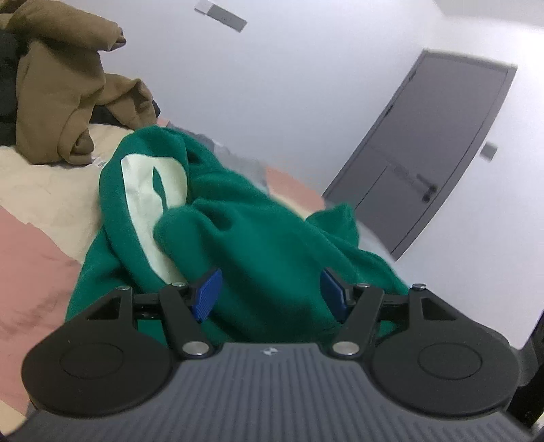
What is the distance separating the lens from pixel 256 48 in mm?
1493

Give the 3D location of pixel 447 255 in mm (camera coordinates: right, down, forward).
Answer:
(999, 251, 1150)

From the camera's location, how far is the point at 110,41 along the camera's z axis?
1.117 ft

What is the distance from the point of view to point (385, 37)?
1.587 m

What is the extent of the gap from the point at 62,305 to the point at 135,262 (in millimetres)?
93

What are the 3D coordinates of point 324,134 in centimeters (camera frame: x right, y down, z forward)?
(45.6, -63.1, 198.7)

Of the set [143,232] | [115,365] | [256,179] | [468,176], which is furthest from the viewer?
[468,176]

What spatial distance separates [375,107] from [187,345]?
2313 millimetres

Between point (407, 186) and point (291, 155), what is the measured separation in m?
0.946

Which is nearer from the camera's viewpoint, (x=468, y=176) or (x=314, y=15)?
(x=468, y=176)

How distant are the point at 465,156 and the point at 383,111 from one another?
3.180ft

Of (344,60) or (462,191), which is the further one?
(344,60)

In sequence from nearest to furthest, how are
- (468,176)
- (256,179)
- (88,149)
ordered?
1. (88,149)
2. (256,179)
3. (468,176)

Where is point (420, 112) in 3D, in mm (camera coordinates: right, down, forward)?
(1187, -774, 1620)

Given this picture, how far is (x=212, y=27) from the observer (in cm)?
133.7

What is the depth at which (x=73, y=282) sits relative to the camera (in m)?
0.198

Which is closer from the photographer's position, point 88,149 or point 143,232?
point 143,232

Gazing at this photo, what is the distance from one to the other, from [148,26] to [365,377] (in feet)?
6.294

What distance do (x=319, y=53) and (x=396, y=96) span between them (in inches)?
32.94

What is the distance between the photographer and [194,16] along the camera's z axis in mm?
1263

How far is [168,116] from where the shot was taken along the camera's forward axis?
5.271 ft

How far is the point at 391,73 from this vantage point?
178.8cm

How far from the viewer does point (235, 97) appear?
166.1cm
